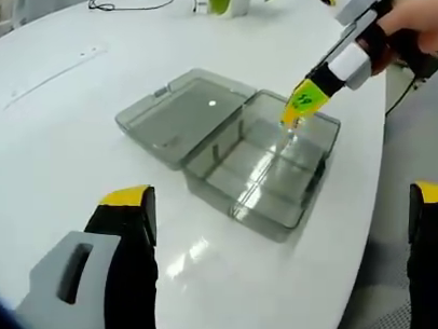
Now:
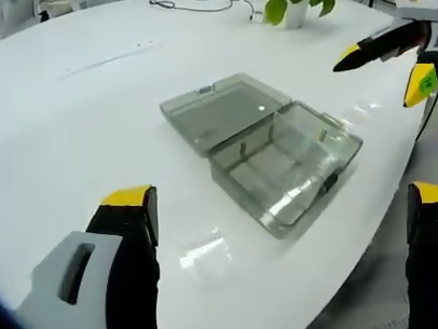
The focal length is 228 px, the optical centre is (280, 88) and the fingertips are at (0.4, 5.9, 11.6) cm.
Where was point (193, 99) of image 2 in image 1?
[150, 105]
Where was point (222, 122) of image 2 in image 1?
[185, 125]
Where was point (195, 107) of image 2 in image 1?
[153, 113]
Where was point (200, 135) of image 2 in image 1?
[164, 144]
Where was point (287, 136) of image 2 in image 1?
[257, 129]
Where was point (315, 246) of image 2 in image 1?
[318, 242]
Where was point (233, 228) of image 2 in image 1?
[223, 238]
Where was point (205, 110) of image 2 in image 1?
[164, 115]
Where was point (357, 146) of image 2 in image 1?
[336, 128]
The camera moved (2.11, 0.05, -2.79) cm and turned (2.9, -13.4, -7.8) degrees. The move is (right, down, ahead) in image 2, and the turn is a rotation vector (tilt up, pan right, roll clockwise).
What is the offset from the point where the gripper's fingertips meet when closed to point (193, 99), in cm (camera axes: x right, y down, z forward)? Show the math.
Match in image 1: (150, 105)
Lens distortion: too large to triangulate
Depth by eye ≈ 31.6 cm
Right of the camera ≈ -12.7 cm
Down from the camera ≈ 1.7 cm
From the fingertips = (right, down, depth) - fingertips = (-12.7, 1.7, 31.6) - (0.4, 5.9, 11.6) = (-13.1, -4.2, 20.0) cm
Would closing now pinch that exact spot? no
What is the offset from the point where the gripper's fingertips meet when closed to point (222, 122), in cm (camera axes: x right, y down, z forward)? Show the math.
Match in image 1: (185, 125)
Lens distortion: too large to triangulate
Depth by eye ≈ 29.1 cm
Right of the camera ≈ -7.6 cm
Down from the camera ≈ 4.5 cm
From the fingertips = (right, down, depth) - fingertips = (-7.6, 4.5, 29.1) - (0.4, 5.9, 11.6) = (-8.0, -1.4, 17.5) cm
Would closing now pinch that exact spot? no
